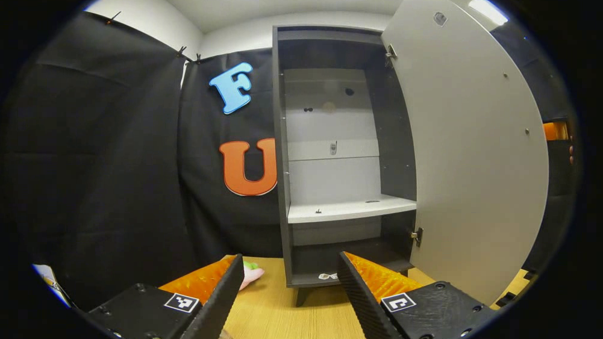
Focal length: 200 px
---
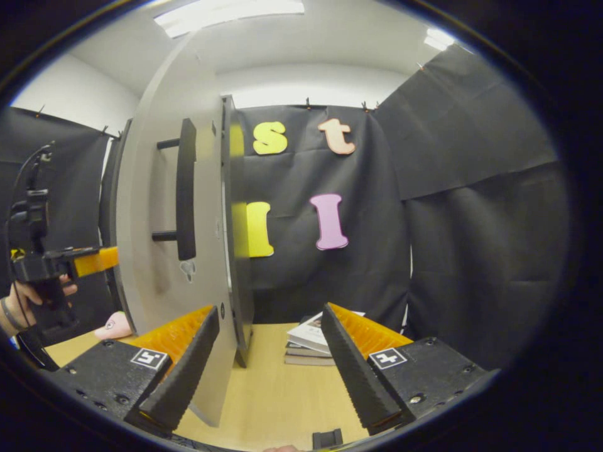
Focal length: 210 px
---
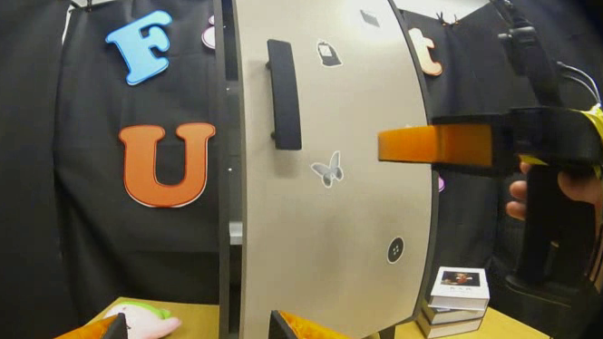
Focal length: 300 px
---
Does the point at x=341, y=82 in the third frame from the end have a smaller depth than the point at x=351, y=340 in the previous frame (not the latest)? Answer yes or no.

no

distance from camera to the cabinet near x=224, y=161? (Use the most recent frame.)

405 millimeters

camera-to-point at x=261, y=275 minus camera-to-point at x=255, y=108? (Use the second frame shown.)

-142 millimeters

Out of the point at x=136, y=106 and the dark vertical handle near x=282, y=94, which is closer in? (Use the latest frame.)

the dark vertical handle near x=282, y=94

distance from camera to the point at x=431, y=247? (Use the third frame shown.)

463 millimeters

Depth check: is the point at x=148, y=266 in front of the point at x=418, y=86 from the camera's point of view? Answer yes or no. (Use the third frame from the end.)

no

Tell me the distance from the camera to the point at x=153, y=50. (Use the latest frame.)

865 millimeters

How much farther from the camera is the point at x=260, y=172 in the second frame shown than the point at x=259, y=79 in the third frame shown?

699 millimeters

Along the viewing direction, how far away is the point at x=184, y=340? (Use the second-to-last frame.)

83 millimeters

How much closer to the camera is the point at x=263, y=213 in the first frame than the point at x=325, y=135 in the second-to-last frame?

202 millimeters

